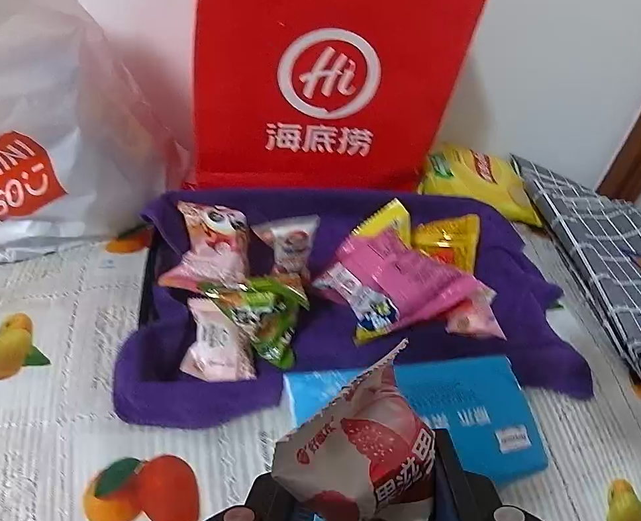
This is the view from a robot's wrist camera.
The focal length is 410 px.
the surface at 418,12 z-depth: 28 cm
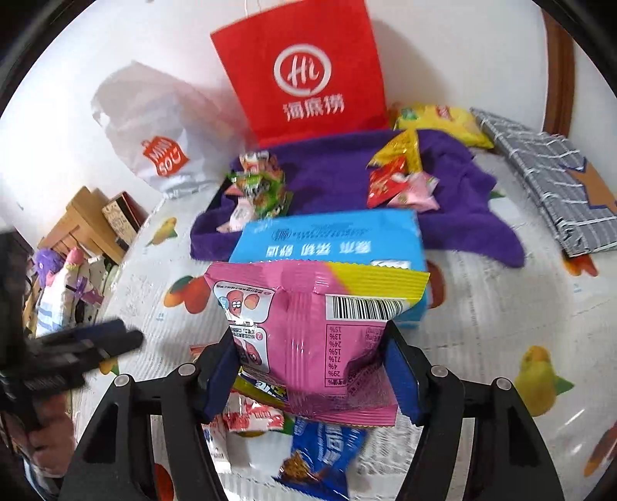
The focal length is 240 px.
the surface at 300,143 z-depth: 35 cm
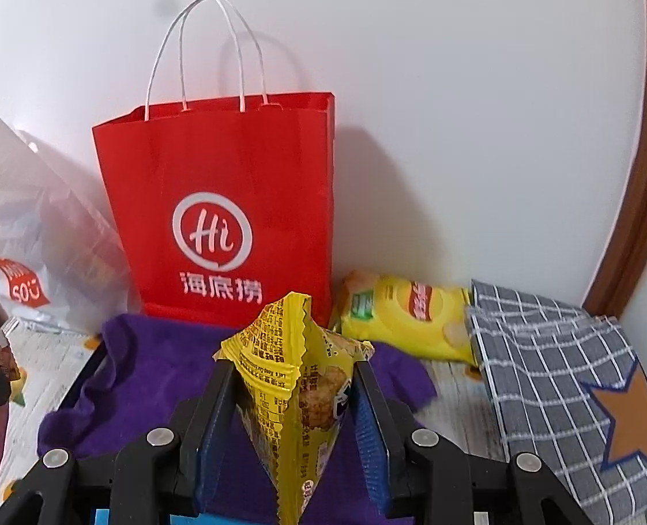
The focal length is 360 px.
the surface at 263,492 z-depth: 26 cm
